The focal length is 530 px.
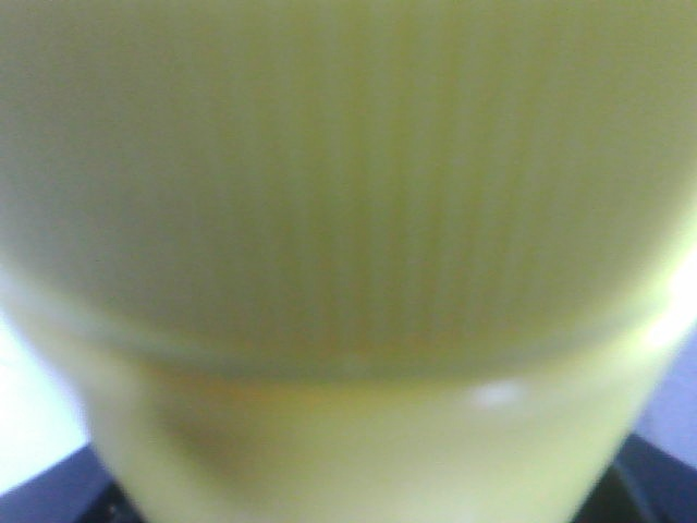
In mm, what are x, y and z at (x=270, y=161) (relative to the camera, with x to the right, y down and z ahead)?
(-18, -20, 119)

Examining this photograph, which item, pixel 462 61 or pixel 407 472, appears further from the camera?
pixel 462 61

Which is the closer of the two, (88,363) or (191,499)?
(191,499)

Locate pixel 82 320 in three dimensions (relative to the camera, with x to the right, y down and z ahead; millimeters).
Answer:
(-63, 17, 125)

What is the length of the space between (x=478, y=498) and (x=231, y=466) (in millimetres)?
38

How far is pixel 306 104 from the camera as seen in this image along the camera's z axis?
0.119 metres

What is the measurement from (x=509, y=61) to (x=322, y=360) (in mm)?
79

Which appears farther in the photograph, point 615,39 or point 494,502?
point 615,39

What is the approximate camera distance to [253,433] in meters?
0.068

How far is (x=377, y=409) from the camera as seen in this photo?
0.303 feet

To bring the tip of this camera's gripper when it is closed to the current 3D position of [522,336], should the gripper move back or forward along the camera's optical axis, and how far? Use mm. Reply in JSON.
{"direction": "forward", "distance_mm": 24}

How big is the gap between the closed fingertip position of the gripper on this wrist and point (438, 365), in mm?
19

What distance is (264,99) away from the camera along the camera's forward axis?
119 mm

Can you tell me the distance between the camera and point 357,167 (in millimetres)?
119

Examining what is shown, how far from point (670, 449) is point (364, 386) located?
0.352 feet

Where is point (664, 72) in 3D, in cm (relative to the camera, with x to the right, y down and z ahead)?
(7.3, -4.2, 12.6)

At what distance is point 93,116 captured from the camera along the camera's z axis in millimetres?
117

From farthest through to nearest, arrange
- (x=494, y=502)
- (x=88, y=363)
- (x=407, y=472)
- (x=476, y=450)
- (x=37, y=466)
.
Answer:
(x=37, y=466) > (x=88, y=363) > (x=476, y=450) > (x=494, y=502) > (x=407, y=472)

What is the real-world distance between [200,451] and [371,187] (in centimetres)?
6.4

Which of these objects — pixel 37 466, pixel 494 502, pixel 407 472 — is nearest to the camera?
pixel 407 472

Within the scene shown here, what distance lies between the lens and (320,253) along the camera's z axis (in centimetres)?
12.2

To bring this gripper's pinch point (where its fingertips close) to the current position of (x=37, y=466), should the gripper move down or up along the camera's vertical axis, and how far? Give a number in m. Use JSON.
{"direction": "down", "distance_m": 0.039}

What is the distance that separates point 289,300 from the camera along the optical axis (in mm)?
124

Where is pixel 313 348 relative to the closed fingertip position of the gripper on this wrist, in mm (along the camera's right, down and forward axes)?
(-10, -9, 5)

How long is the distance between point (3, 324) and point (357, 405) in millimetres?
89

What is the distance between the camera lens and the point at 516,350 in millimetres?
140

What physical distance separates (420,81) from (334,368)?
67 mm
